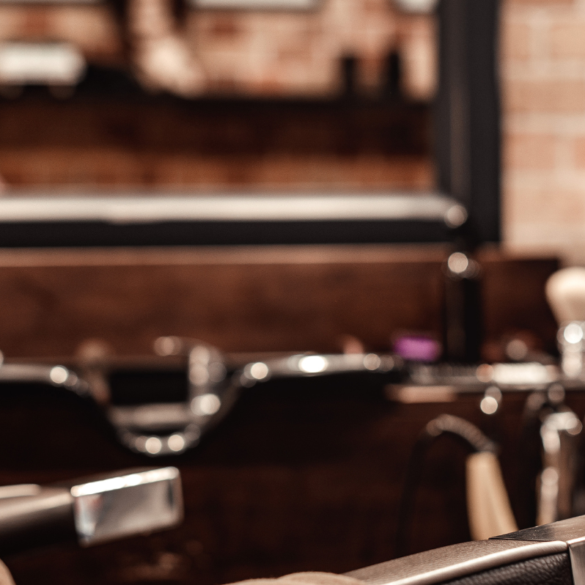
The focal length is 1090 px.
Question: In this picture, how far from the camera is the wooden razor handle at <487, 498>? Roughly is fine.
Answer: roughly 95 cm

Question: Give me the depth of the chrome armrest at <70, 509>. Roughly is fine.
Answer: roughly 83 cm

Question: How far apart are the wooden razor handle at <487, 498> and the shaving brush at <577, 316> in real space, point to point? Roughly is fine.
Answer: roughly 30 cm

Question: Would you mind estimating how wide the wooden razor handle at <487, 498> is? Roughly is fine.
Answer: roughly 3 cm

